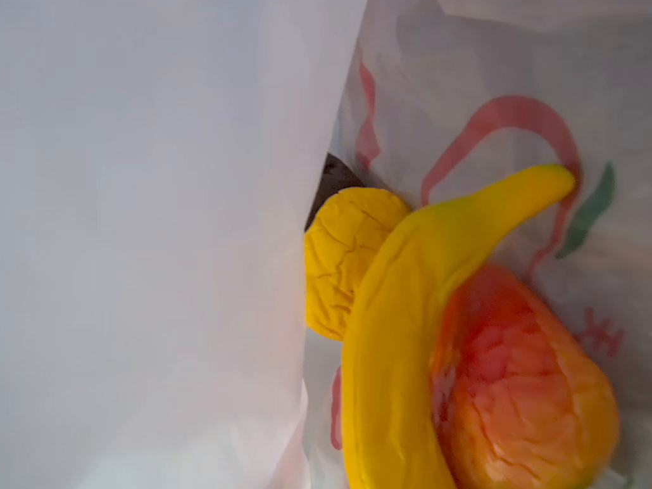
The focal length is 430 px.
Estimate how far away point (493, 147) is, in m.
0.150
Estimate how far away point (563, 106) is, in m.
0.124
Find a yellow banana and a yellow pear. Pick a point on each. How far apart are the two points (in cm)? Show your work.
Yellow banana: at (403, 387), depth ≈ 11.2 cm
Yellow pear: at (343, 256), depth ≈ 16.7 cm
Offset across the image ≈ 4.0 cm
Depth offset = 16.7 − 11.2 = 5.5 cm
Total distance = √(offset across the image² + depth offset²) = √(4.0² + 5.5²) = 6.8 cm
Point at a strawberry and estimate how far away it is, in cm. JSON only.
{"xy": [528, 387], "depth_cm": 11.0}
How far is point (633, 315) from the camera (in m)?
0.116
